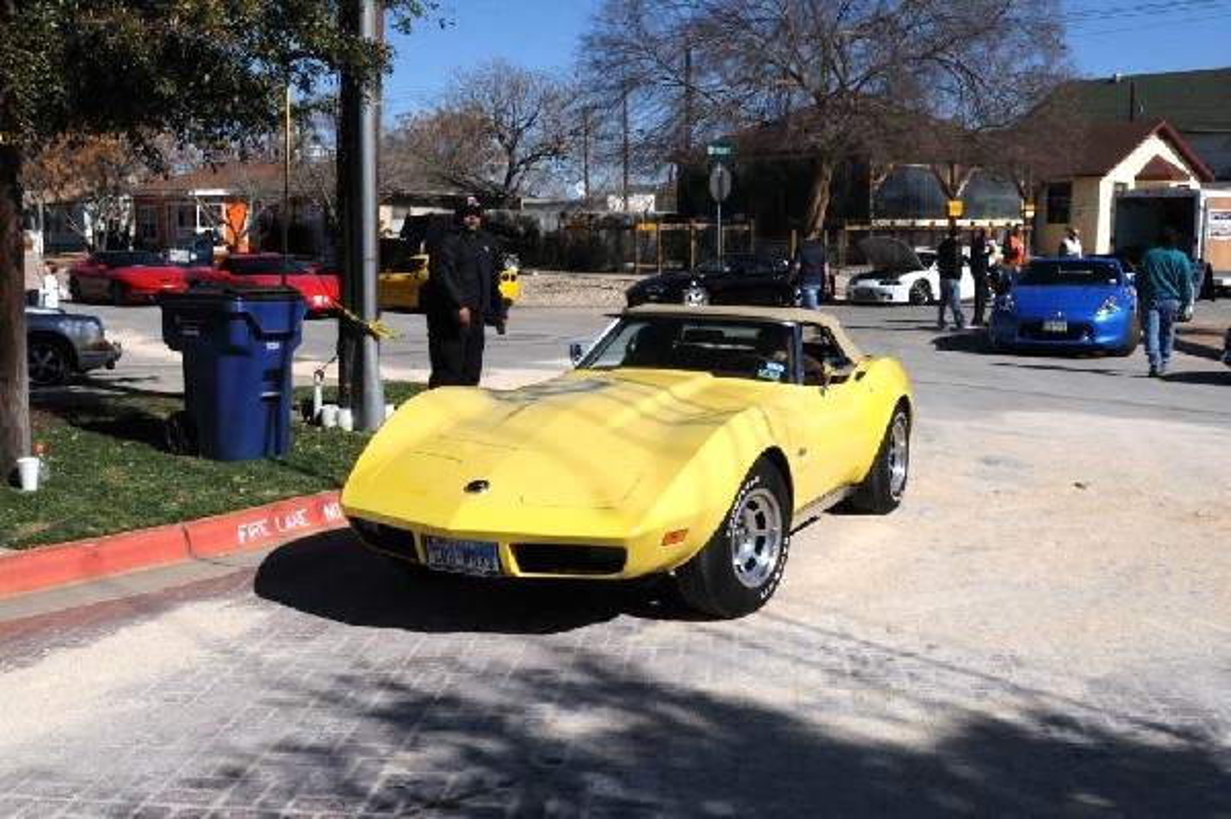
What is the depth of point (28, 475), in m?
8.055
